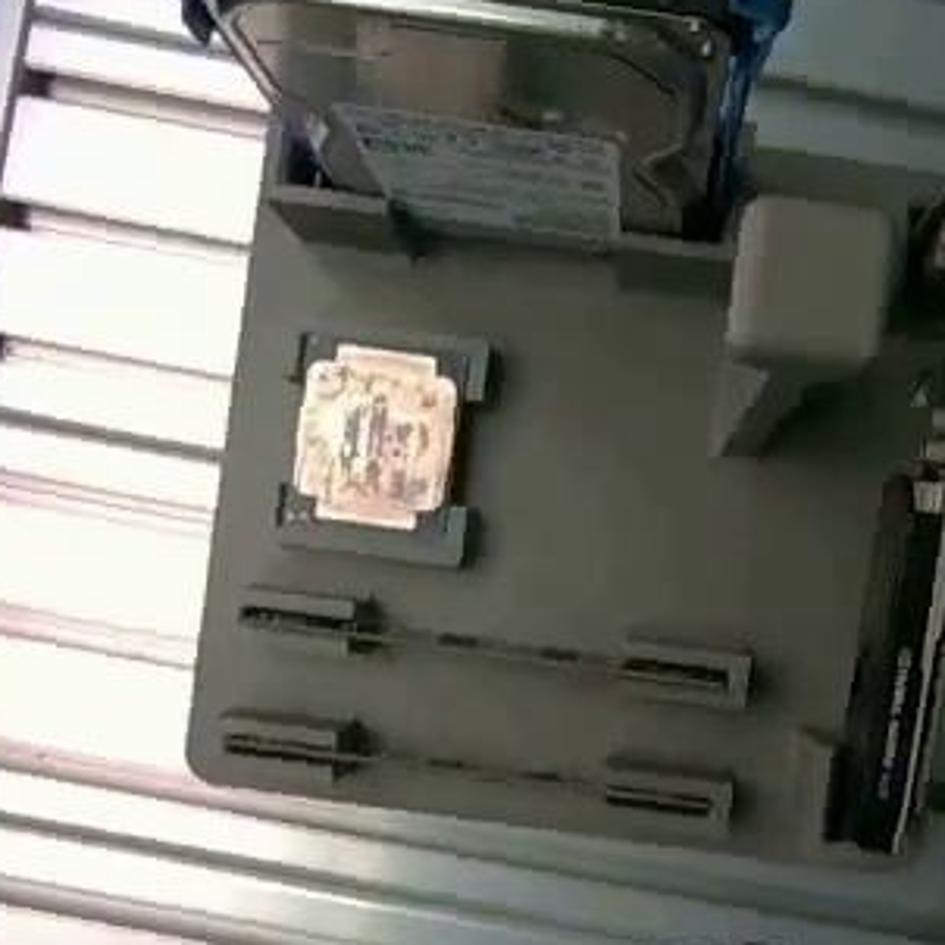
In this image, is the processor chip narrower than 4 inches? Yes or no?
Answer:
yes
For the processor chip and the hard drive at pixel <486, 57>, which is farther from the camera?
Answer:
the processor chip
